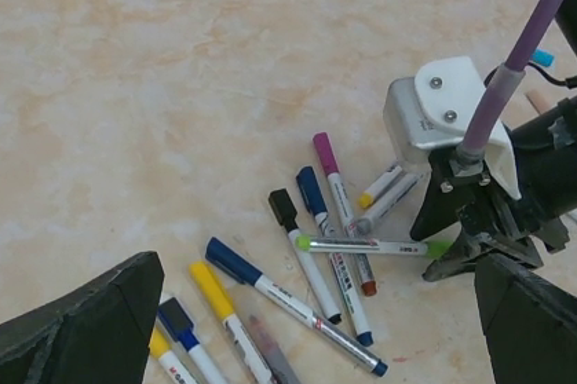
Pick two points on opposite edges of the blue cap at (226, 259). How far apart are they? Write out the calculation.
Physical size ~ 4.0 cm
Opposite edges: (207, 245), (256, 282)
Apparent size = sqrt((256 - 207)**2 + (282 - 245)**2) = 61 px
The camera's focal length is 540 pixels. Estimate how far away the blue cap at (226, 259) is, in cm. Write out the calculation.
Distance = focal length * physical size / apparent size = 540 * 4.0 / 61 = 35.4 cm
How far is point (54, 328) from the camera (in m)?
0.093
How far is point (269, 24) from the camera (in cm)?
51.1
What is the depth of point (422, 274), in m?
0.386
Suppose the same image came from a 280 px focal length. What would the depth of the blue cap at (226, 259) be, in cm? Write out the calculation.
Distance = focal length * physical size / apparent size = 280 * 4.0 / 61 = 18.4 cm
